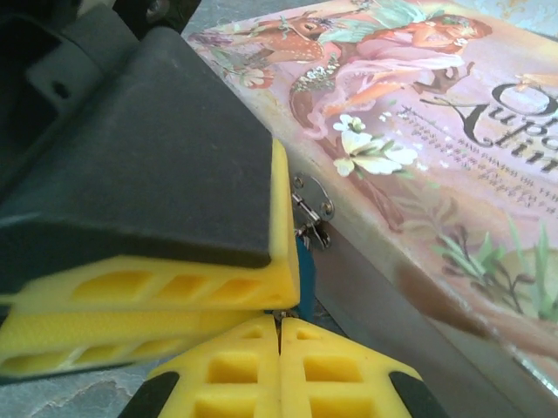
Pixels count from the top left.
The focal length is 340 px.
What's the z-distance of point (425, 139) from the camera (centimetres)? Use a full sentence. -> The distance between the camera and point (425, 139) comes out to 12.9cm.
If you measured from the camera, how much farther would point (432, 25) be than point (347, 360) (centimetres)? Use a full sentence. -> Behind point (347, 360), at a greater camera distance, sits point (432, 25), by 12.7cm.
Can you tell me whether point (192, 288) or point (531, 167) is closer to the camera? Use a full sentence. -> Of point (192, 288) and point (531, 167), the one in front from the camera's view is point (192, 288).
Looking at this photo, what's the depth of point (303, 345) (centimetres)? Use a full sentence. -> The distance from the camera to point (303, 345) is 7.4cm.
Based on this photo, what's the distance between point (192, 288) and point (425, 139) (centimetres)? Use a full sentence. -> As the crow flies, point (192, 288) to point (425, 139) is 10.5cm.
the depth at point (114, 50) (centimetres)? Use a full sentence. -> From where the picture was taken, point (114, 50) is about 6.3cm away.
